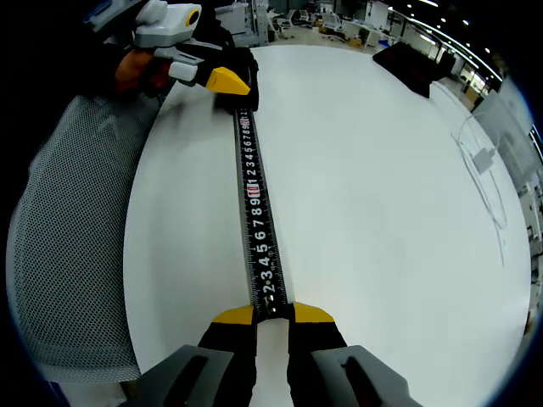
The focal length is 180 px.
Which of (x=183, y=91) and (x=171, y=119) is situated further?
(x=183, y=91)

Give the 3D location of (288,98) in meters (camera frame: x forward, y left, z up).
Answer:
(0.210, -0.020, 0.160)

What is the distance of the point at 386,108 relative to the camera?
0.20m

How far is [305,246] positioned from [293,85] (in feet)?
0.78

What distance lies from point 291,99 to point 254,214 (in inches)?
6.93

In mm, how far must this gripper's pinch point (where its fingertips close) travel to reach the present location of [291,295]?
10

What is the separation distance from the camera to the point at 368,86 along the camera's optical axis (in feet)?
0.73

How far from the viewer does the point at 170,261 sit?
0.14 metres

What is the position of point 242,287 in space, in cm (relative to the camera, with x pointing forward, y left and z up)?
(13.0, 2.4, -5.6)

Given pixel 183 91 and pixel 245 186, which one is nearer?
pixel 245 186

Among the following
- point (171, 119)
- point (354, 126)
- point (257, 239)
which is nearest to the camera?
point (257, 239)

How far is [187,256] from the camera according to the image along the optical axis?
140mm

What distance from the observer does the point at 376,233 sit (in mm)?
139

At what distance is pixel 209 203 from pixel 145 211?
0.259 feet

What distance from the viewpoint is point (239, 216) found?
150mm

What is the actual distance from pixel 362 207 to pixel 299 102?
161 mm

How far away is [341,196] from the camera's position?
15.3 cm

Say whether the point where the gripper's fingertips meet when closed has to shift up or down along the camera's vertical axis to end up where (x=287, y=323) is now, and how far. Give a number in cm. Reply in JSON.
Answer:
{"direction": "down", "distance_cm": 2.0}

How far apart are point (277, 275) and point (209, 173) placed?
0.385 ft

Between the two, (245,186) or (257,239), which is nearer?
(257,239)

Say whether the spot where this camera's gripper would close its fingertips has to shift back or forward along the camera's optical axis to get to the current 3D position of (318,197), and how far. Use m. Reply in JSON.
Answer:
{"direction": "forward", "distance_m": 0.028}

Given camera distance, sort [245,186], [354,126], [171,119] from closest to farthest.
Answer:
[245,186]
[354,126]
[171,119]

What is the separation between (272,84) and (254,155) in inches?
6.25

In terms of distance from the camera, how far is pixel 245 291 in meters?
0.13

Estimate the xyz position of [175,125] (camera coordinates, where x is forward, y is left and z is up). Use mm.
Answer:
(205, 139, 128)

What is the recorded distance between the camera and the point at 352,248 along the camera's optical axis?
136 millimetres

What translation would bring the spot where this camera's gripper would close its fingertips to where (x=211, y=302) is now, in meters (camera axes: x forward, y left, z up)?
(0.001, 0.053, -0.008)
